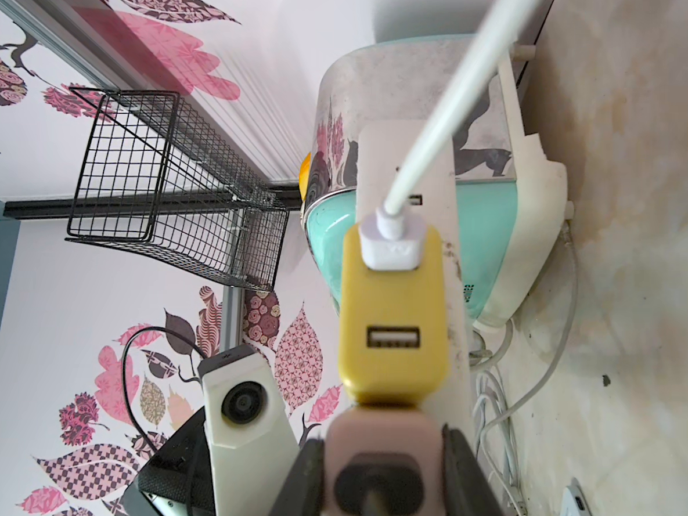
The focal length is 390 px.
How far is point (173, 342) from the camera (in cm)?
73.7
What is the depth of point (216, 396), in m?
0.190
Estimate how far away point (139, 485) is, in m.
0.245
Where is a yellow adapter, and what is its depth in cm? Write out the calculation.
Pixel: (403, 338)
Endpoints: (340, 313), (446, 314)
Size in pixels = √((446 - 340)² + (314 - 313)²) = 106 px
True size ≈ 2.4 cm
Distance from the camera = focal length × true size / size in pixels = 390 × 2.4 / 106 = 8.8 cm
